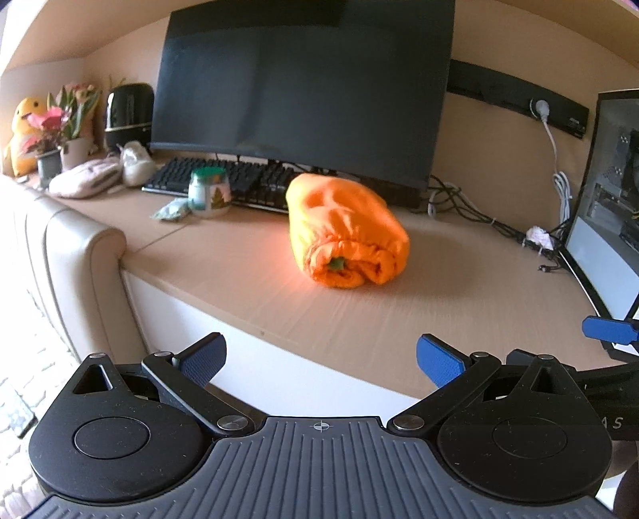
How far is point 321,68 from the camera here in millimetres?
479

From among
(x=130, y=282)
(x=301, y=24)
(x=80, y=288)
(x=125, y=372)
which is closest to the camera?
(x=125, y=372)

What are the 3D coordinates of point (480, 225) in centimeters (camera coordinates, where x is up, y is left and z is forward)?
(9.4, -37.8, 64.0)

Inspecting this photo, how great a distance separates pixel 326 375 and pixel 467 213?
0.56m

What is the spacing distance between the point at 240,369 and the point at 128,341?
0.770 feet

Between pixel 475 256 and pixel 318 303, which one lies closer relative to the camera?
pixel 318 303

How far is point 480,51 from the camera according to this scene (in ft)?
1.55

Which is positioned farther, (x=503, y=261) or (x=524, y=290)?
(x=503, y=261)

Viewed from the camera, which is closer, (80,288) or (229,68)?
(80,288)

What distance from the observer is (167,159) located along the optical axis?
720 mm

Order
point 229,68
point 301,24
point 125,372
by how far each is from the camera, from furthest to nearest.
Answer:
1. point 229,68
2. point 301,24
3. point 125,372

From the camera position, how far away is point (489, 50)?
46.3cm

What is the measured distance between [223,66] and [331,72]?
0.26m

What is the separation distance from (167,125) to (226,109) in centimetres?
20.0

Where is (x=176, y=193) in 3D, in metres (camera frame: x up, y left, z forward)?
(0.152, 0.310, 0.575)

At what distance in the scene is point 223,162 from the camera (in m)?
0.63

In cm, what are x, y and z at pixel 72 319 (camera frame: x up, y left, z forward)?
(-9.2, 42.0, 36.9)

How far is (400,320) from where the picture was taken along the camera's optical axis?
33.3cm

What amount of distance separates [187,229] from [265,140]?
0.25m

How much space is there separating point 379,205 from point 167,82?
2.091 ft

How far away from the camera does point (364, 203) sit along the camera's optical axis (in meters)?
0.42

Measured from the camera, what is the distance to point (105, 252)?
0.34 metres

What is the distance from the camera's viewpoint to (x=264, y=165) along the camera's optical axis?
0.62 metres
